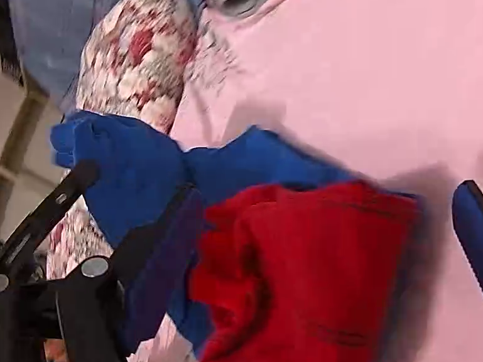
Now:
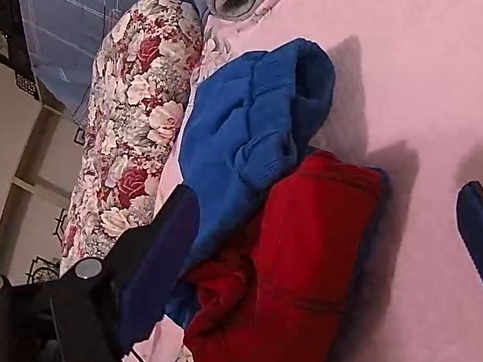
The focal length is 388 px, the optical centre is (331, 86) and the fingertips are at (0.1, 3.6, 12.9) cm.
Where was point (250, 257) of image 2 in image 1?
[267, 277]
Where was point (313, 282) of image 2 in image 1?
[339, 311]
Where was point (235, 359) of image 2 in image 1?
out of view
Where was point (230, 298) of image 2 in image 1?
[247, 319]
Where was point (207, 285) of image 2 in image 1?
[222, 302]
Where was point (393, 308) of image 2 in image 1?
[434, 343]
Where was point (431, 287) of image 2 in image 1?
[471, 321]
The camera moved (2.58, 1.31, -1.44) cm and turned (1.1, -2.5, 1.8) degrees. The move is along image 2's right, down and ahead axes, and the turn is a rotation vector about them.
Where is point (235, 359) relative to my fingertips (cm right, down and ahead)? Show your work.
Same point in image 1: out of view, so can't triangulate
Depth: about 16.5 cm
Right of the camera: about -5.1 cm
Down from the camera: about 14.6 cm
From the fingertips = (right, down, depth) - fingertips = (-5.1, 14.6, 16.5) - (0.1, 3.6, 12.9) = (-5.2, 11.0, 3.6) cm
If I closed now, would that point be between the fingertips? no
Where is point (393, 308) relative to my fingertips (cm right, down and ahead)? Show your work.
Same point in image 1: (434, 343)
Lens distortion: too large to triangulate
Depth: about 14.8 cm
Right of the camera: about 2.7 cm
Down from the camera: about 9.7 cm
From the fingertips = (right, down, depth) - fingertips = (2.7, 9.7, 14.8) - (0.1, 3.6, 12.9) = (2.6, 6.1, 1.9) cm
If I closed now, would that point be between the fingertips? no
